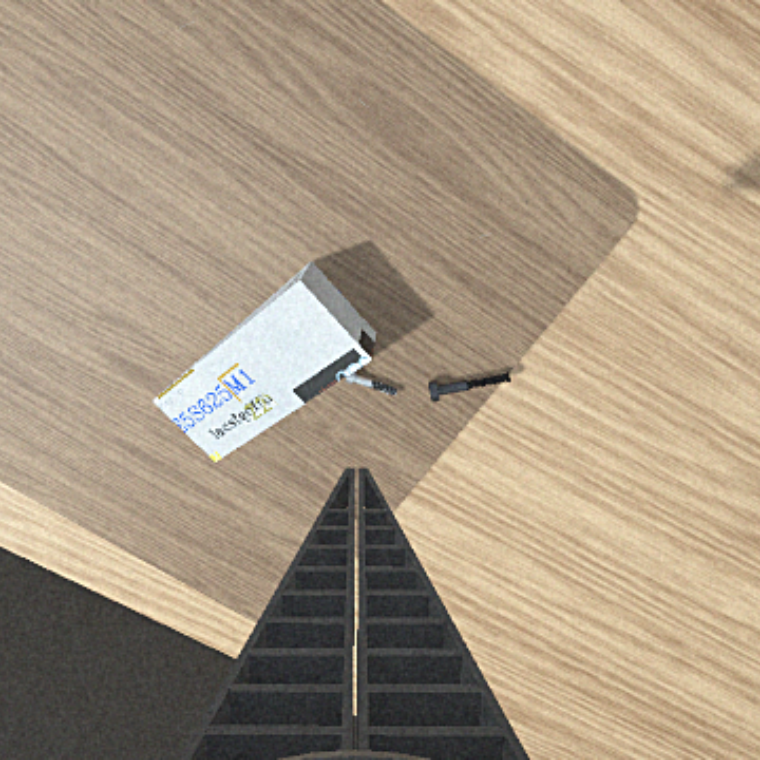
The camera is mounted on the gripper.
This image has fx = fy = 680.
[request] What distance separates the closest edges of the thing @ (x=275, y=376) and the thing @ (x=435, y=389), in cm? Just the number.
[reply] 4
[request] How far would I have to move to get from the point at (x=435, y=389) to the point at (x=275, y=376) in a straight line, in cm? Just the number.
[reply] 8
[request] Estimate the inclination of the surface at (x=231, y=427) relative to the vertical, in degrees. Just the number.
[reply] 73
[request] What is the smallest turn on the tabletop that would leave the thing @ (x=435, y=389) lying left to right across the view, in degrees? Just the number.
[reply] 13
